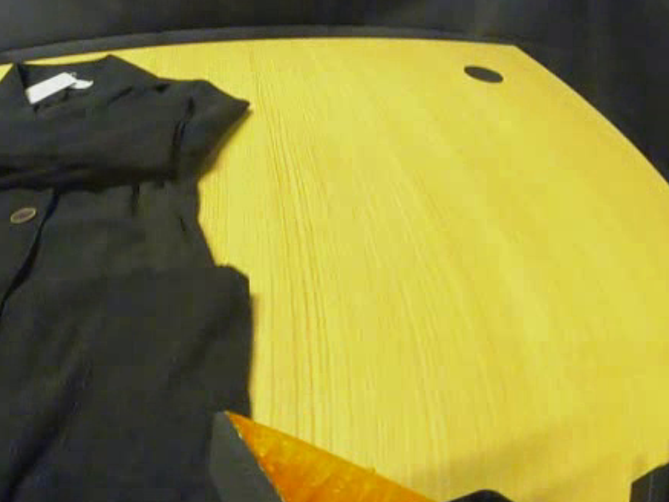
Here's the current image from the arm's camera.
(1) Looking at this photo, what's the depth of the spot at 355,404? Measure in centimetres. Digits only.
Solution: 24.0
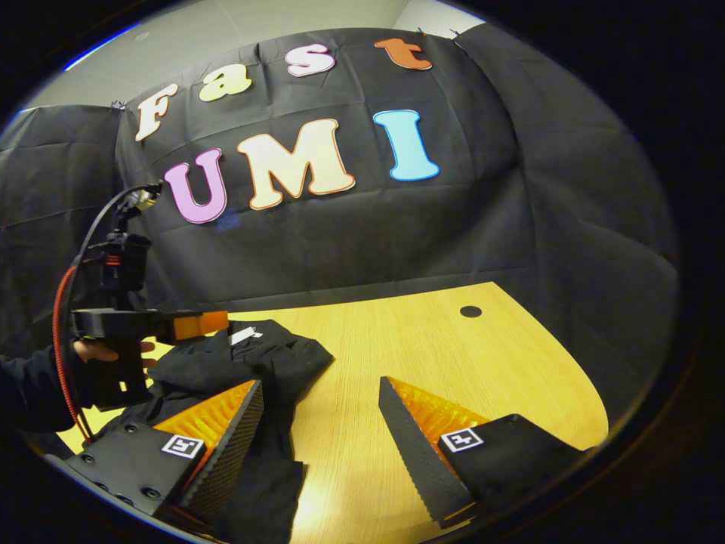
(2) Looking at this photo, what's the depth of the spot at 223,381? Measure in centimetres. Digits only.
Solution: 32.6
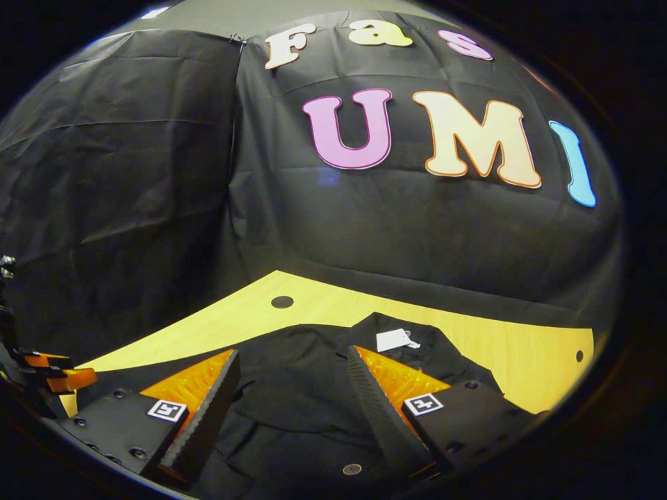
(3) Looking at this photo, what's the depth of the spot at 426,397? Measure in centimetres. Digits only.
Solution: 7.0
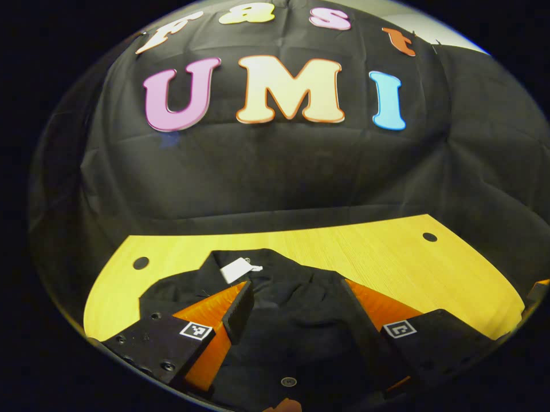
(4) Looking at this photo, what's the depth of the spot at 407,310? Measure in centimetres. Digits only.
Solution: 6.9
